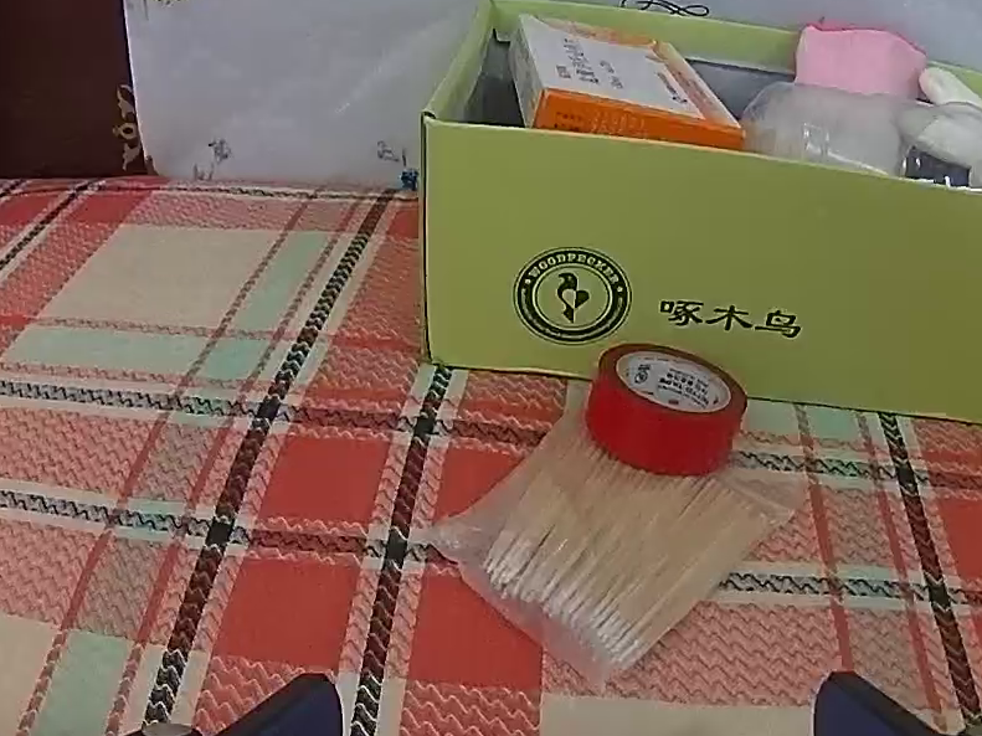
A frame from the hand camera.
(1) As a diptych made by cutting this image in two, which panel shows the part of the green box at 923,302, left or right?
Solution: right
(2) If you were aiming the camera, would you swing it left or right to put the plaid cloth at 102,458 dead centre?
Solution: left
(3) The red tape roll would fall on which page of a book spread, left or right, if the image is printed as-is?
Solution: right
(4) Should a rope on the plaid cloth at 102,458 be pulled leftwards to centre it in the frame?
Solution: no
